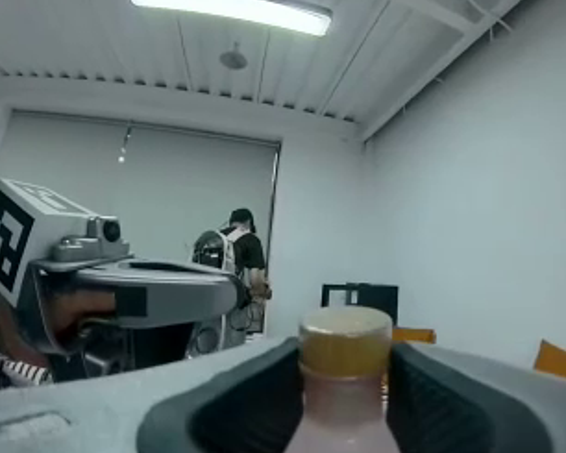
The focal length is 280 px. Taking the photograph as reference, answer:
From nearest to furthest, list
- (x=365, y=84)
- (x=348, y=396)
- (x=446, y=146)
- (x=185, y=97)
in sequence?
(x=348, y=396) → (x=446, y=146) → (x=365, y=84) → (x=185, y=97)

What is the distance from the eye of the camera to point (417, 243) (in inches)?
88.71

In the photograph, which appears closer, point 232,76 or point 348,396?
point 348,396

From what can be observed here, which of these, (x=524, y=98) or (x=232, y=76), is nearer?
(x=524, y=98)

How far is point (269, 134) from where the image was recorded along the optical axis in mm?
3272

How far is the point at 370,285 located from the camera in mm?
2476

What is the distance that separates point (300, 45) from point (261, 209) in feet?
6.180

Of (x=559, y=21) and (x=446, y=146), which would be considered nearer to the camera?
(x=559, y=21)

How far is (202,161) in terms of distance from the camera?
334.0 centimetres

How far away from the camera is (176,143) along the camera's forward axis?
10.872 feet

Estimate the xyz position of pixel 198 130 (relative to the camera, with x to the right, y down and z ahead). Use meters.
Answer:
(-1.065, -1.168, 3.334)

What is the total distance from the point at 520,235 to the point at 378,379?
1720 millimetres

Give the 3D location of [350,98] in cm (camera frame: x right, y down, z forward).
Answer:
(73.1, -144.5, 287.5)

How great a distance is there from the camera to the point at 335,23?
1.851 m

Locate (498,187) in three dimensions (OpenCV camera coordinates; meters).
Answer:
(1.337, -0.230, 1.405)

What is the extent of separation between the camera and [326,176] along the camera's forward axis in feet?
10.876

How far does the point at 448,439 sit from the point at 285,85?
3.176 m

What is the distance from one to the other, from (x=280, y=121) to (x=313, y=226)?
52.93 inches

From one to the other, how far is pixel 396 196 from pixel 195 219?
227.7cm

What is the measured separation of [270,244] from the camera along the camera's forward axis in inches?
124.58

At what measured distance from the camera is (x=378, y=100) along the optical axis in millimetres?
2806

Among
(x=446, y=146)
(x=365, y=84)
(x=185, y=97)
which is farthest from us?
(x=185, y=97)

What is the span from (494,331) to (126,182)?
3825 mm
